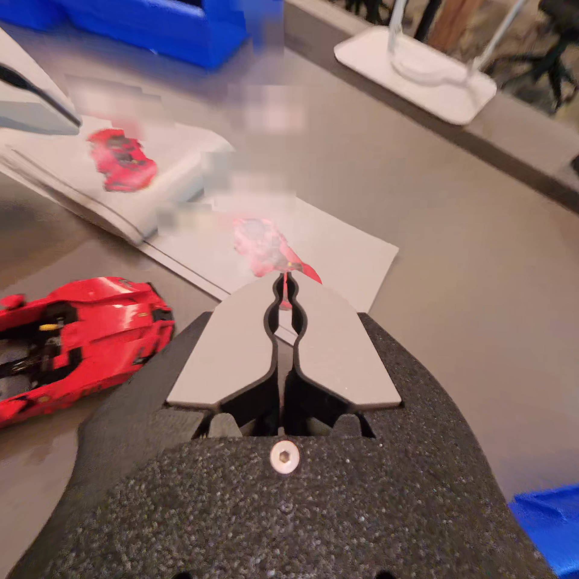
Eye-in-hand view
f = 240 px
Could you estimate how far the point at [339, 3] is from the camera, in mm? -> 2063
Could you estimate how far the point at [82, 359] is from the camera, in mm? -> 137
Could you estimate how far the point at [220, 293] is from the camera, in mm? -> 187
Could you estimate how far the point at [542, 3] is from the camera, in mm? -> 1477
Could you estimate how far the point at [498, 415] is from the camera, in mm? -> 172
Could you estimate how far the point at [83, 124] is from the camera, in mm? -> 242
